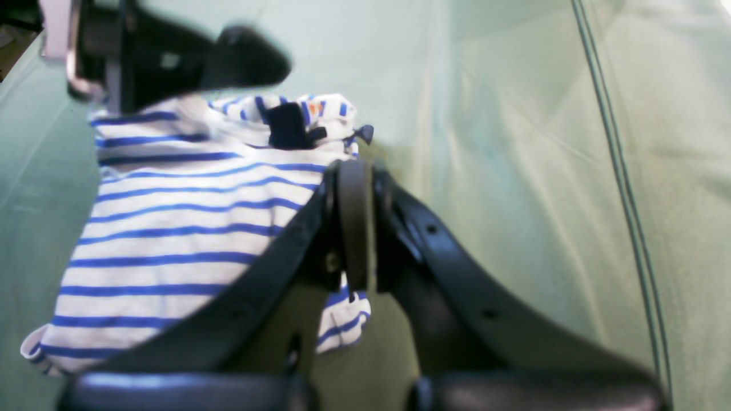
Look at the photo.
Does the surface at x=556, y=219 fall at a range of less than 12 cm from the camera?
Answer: no
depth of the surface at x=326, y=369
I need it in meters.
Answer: around 0.192 m
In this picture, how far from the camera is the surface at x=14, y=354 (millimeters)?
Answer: around 239 mm
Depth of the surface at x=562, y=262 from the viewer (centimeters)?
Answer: around 19.8 cm
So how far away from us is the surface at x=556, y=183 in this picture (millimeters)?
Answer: around 226 mm
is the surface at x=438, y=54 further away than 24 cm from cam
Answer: yes
